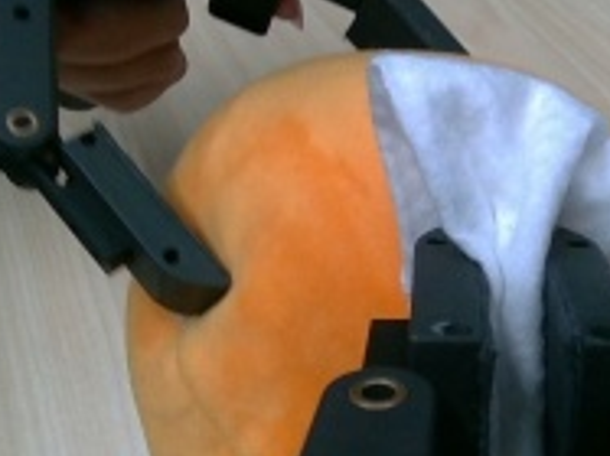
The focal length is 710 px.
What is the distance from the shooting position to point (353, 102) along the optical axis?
12.3 centimetres

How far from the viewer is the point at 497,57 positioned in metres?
0.300

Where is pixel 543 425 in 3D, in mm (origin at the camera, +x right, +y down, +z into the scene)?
(29, 24, 84)

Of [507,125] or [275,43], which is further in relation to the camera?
[275,43]

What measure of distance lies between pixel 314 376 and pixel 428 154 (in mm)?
37

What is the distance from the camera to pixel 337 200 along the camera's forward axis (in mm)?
114

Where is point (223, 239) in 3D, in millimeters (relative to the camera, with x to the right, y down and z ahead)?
(-14, 2, 131)

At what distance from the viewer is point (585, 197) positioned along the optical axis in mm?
105

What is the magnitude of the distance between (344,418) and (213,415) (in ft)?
0.187

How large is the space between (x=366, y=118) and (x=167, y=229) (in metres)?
0.046

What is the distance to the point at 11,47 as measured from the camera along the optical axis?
14.7cm

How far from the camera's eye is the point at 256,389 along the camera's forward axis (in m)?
0.110

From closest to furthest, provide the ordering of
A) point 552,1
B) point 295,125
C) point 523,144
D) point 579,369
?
point 579,369 → point 523,144 → point 295,125 → point 552,1

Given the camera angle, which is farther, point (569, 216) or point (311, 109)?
point (311, 109)

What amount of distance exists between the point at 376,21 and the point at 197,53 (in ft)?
0.576

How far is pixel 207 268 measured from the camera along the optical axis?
5.07 inches

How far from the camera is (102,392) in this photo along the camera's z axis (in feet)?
0.763

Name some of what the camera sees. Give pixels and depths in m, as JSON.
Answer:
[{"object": "white wipe", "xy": [507, 184], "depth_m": 0.098}]
